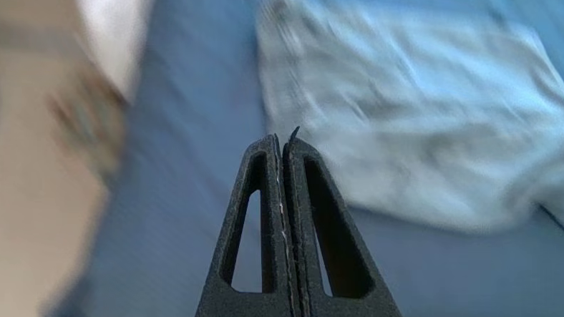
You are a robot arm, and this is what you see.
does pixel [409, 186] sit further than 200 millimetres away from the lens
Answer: Yes.
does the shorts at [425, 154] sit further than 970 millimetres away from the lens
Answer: No.
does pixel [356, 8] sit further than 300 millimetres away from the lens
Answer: Yes.
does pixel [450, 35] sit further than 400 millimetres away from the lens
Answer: Yes.
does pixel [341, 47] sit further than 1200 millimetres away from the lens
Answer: No.
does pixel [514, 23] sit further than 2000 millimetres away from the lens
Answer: No.
